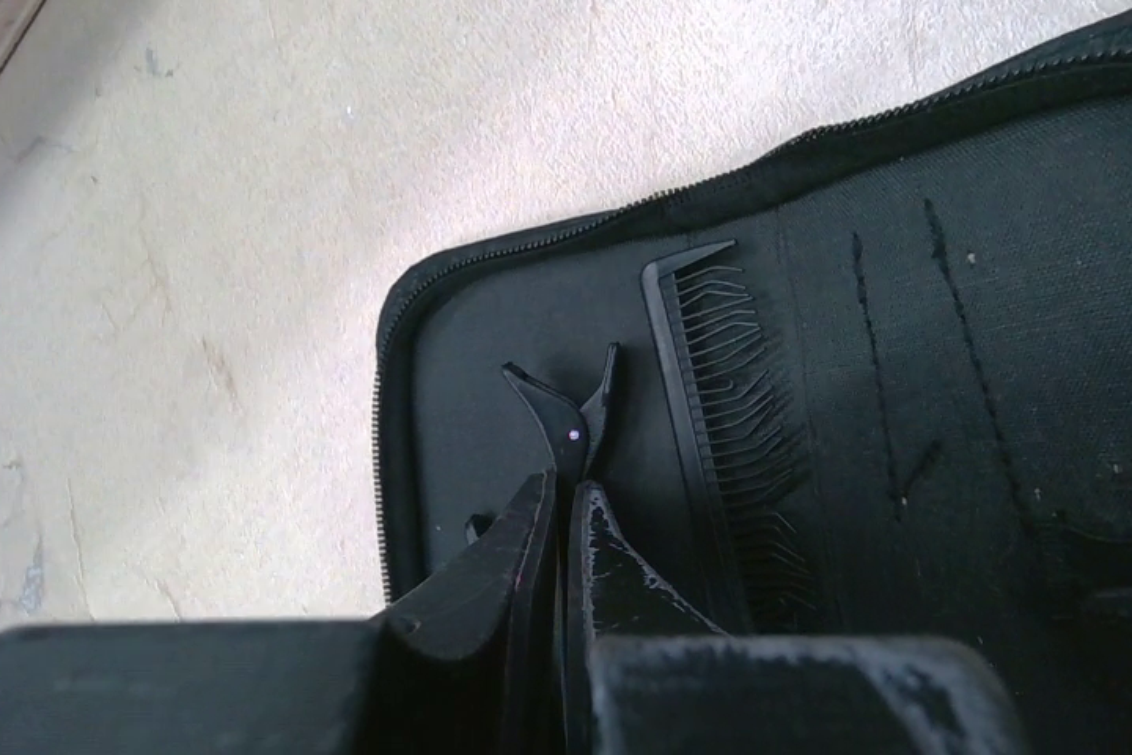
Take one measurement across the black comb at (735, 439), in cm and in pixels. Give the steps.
Physical span: about 2.3 cm
Opposite edges: (678, 452), (783, 430)
Span in pixels = sqrt((783 - 678)^2 + (452 - 430)^2) = 107 px
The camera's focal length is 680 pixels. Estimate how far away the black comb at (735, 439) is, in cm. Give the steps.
Distance = focal length * physical span / span in pixels = 680 * 2.3 / 107 = 14.6 cm
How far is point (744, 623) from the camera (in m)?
0.140
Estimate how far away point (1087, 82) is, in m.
0.105
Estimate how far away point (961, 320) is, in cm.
12.0
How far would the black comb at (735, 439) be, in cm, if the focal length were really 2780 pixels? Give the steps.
Distance = focal length * physical span / span in pixels = 2780 * 2.3 / 107 = 59.8 cm
